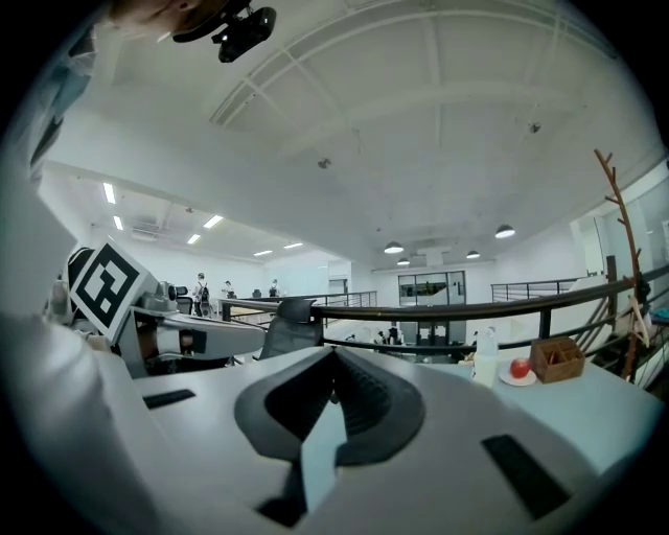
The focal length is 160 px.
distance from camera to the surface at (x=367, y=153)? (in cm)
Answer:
250.7 centimeters
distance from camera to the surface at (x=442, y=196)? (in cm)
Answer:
353.0 centimeters
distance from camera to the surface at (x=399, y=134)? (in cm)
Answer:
208.8 centimeters
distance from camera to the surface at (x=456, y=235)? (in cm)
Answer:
533.6 centimeters
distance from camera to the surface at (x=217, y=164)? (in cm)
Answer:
157.6 centimeters
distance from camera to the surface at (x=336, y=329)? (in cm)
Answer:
396.2 centimeters
